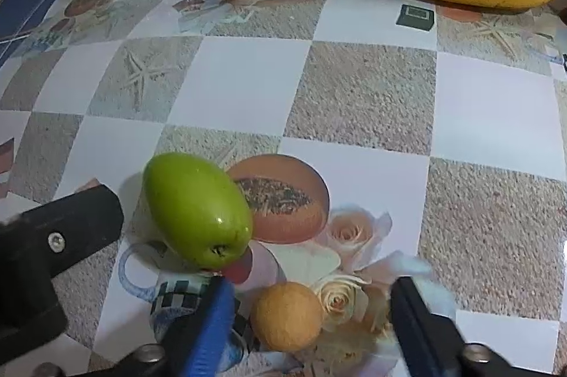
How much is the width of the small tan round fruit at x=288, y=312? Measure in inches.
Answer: Around 1.0 inches
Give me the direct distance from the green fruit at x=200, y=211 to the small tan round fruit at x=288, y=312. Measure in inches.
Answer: Around 1.8 inches
